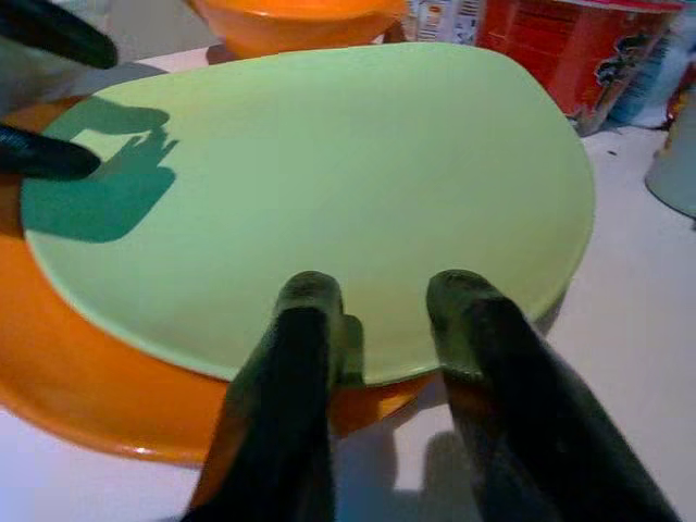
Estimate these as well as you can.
Prompt: How much distance separates the camera from the point at (386, 382)? Reply in plain English.
Response: The point at (386, 382) is at a depth of 107 mm.

Prompt: Let me know the depth of the point at (347, 78). Reply in plain English.
Response: The point at (347, 78) sits 253 mm from the camera.

Prompt: What's the depth of the point at (25, 278) in this frame? Reply in plain English.
Response: Along the camera's viewing axis, the point at (25, 278) is 130 mm out.

Prompt: In terms of depth, which comes first from the camera: the point at (371, 363) or the point at (593, 38)? Reply in plain English.
Response: Checking the point at (371, 363) against the point at (593, 38), the one with less depth is the point at (371, 363).

